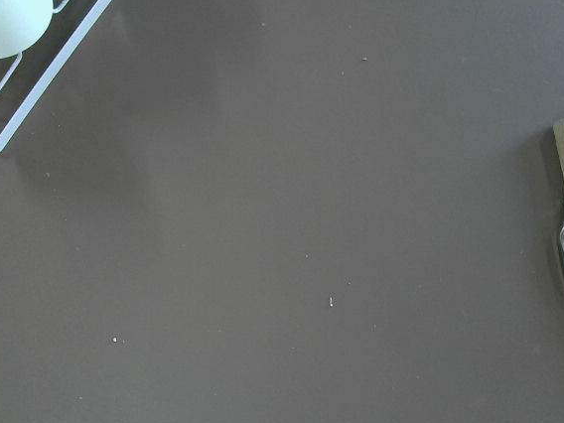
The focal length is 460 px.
Prompt: In this picture, how far from the camera is point <427, 117>?
Response: 15.3 in

Prompt: Estimate depth: point <508, 197>.
Response: 15.4 in

Prompt: Tell me how far into the scene point <401, 346> sits, measured from the camera.
Response: 15.4 in

Prompt: What's the range from the camera to point <362, 422>?
Response: 15.5 in

Prompt: Depth reading at point <14, 236>?
Response: 15.3 in

